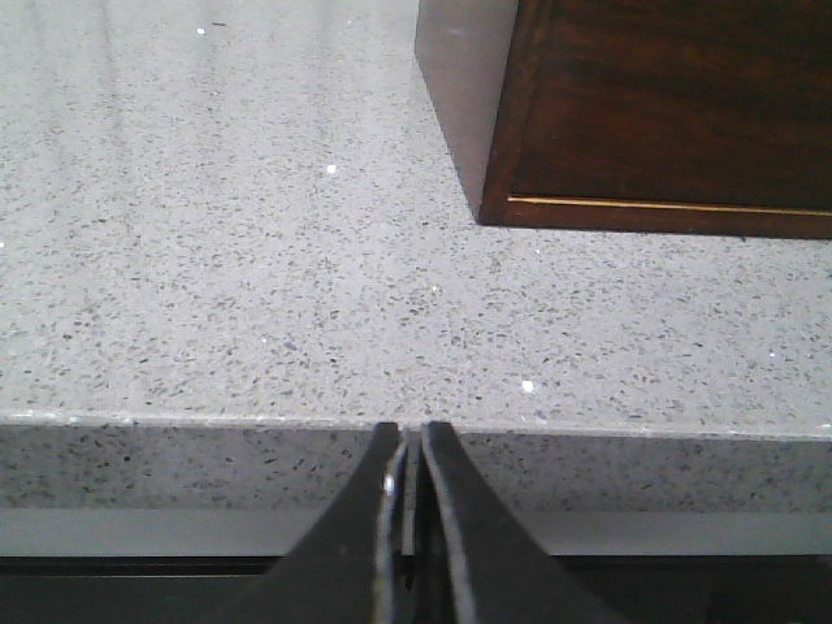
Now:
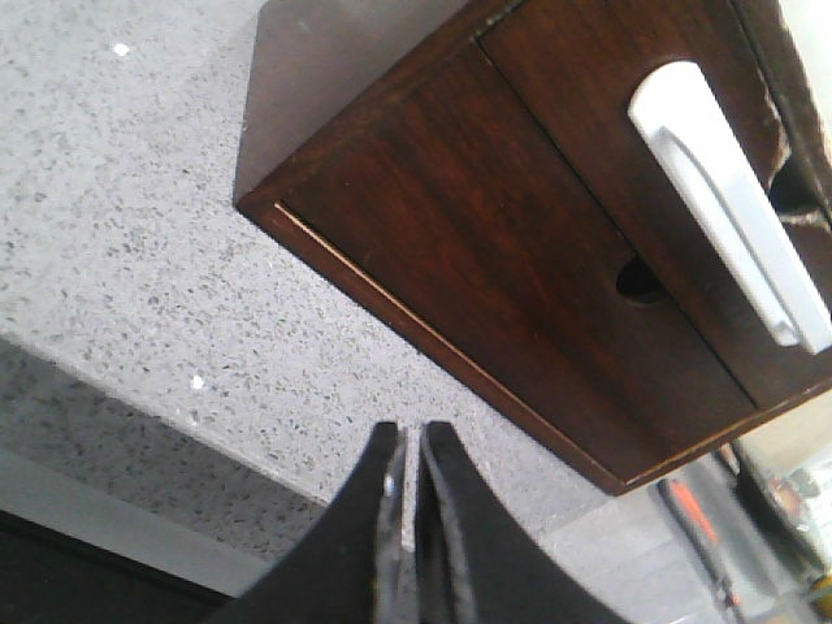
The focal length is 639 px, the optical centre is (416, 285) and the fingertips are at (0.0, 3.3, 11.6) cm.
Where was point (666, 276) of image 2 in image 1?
out of view
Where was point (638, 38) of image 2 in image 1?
out of view
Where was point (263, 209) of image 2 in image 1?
[502, 210]
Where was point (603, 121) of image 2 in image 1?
out of view
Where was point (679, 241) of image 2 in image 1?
out of view
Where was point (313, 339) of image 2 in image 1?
[616, 291]
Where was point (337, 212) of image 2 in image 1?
[564, 167]
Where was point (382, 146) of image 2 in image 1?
[562, 81]
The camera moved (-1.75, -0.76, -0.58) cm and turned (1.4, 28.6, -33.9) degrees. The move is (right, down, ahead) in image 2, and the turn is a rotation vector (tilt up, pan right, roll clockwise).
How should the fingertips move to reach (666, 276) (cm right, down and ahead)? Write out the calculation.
Same point in image 1: out of view, so can't triangulate
Depth by eye ≈ 31.5 cm
Right of the camera = (x − centre x) × depth / focal length = (666 − 416) × 31.5 / 639 = 12.3 cm
Down from the camera = (y − centre y) × depth / focal length = (276 − 285) × 31.5 / 639 = -0.4 cm
Offset = (right, down, depth) − fingertips = (12.3, -0.4, 31.5) − (0.0, 3.3, 11.6) = (12.3, -3.7, 19.9) cm
Between the fingers? no
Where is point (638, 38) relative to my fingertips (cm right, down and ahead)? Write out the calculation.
Same point in image 1: out of view, so can't triangulate
Depth by eye ≈ 24.1 cm
Right of the camera = (x − centre x) × depth / focal length = (638 − 416) × 24.1 / 639 = 8.4 cm
Down from the camera = (y − centre y) × depth / focal length = (38 − 285) × 24.1 / 639 = -9.3 cm
Offset = (right, down, depth) − fingertips = (8.4, -9.3, 24.1) − (0.0, 3.3, 11.6) = (8.4, -12.6, 12.5) cm
Between the fingers? no
